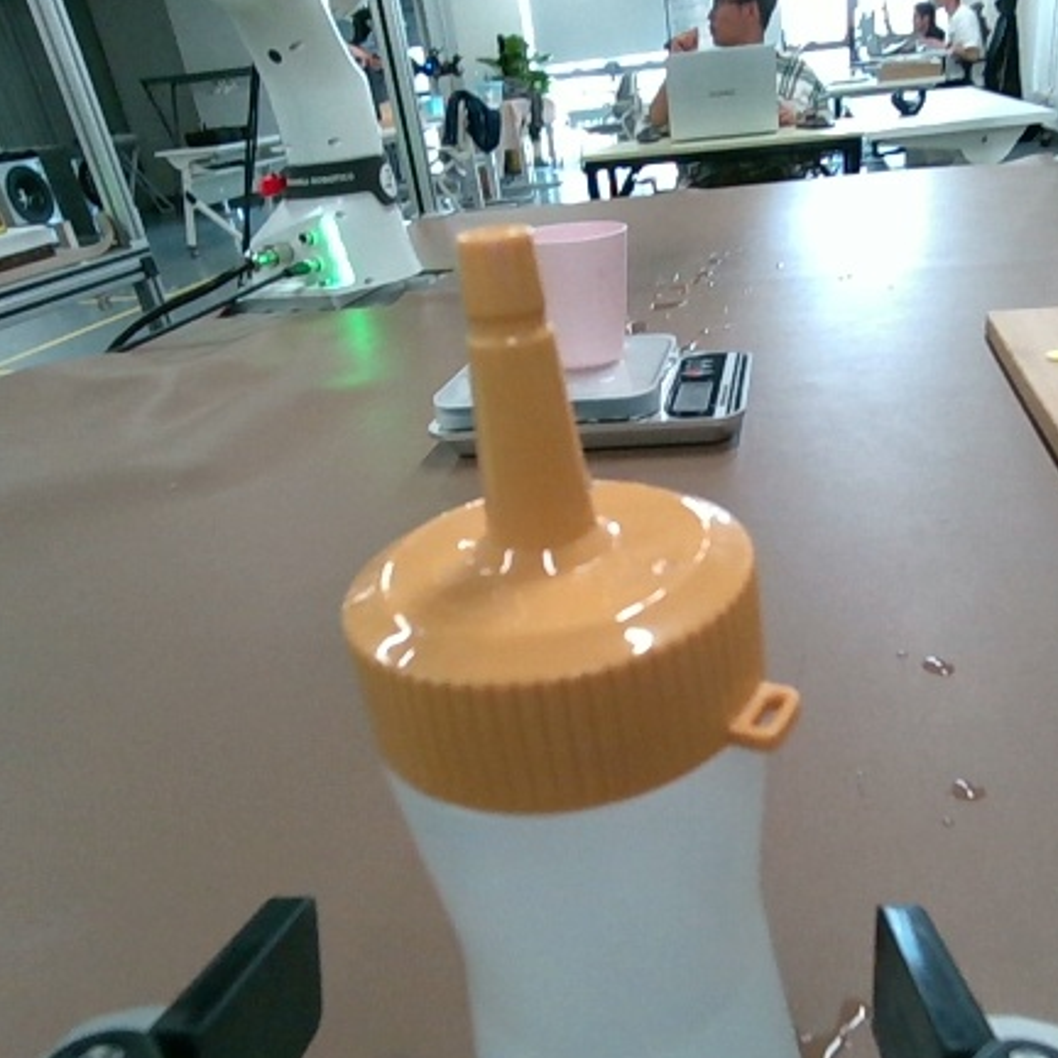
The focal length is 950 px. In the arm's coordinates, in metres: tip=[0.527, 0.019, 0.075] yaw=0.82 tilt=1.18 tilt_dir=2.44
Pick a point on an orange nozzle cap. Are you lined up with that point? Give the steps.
Orange nozzle cap: pixel (559, 633)
Where the gripper would land, going straight down: below the image
Offset right in the image ≈ 0.007 m
Offset up in the image ≈ -0.026 m (measured in the arm's xy plane; from this camera angle, the point appears above the landing spot)
Image right, in the arm's axes = (cos(yaw), sin(yaw)) = (cos(0.82), sin(0.82)) = (0.682, 0.731)
Image up, in the arm's axes = (-sin(yaw), cos(yaw)) = (-0.731, 0.682)
Move = offset right × image right + offset up × image up = 0.007 × (0.682, 0.731) + (-0.026) × (-0.731, 0.682) = (0.024, -0.013) m
New position = tip + move = (0.527, 0.019) + (0.024, -0.013) = (0.551, 0.006) m
Length of the move = √(0.024² + (-0.013)²) = 0.027 m
Lined up (within 0.02 m)? 0.027 ≥ 0.02, so no
